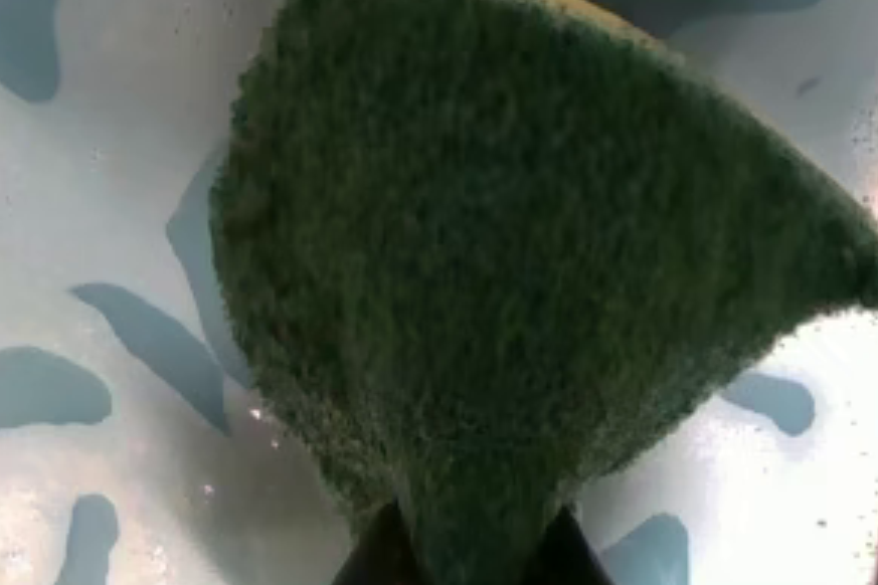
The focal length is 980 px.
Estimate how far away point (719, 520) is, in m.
0.14
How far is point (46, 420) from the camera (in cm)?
13.8
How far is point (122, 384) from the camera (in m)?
0.14
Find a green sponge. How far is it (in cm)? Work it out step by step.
Position in the image: (529, 236)
Edges: (242, 86), (640, 451)
Size in pixels = √((640 - 242)² + (451 - 86)²) = 540 px
True size ≈ 4.9 cm
Depth = focal length × true size / size in pixels = 980 × 4.9 / 540 = 8.9 cm
